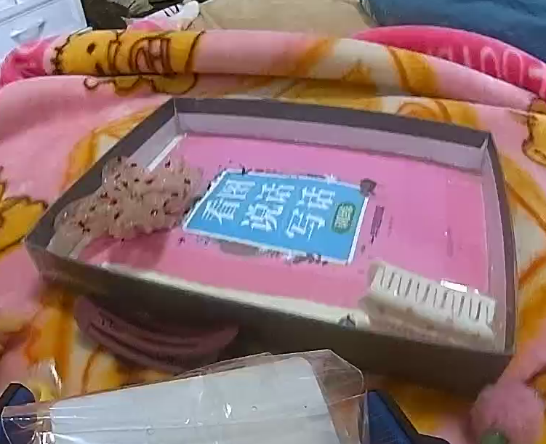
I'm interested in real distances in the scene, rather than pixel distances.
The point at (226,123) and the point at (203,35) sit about 15.2 centimetres from each other.
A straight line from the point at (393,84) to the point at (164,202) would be 30.0 centimetres long.
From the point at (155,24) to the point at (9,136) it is 33.7 centimetres.
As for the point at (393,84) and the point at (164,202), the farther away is the point at (393,84).
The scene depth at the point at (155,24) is 68.2 centimetres.
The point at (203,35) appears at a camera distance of 49.7 centimetres.
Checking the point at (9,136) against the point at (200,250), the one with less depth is the point at (200,250).
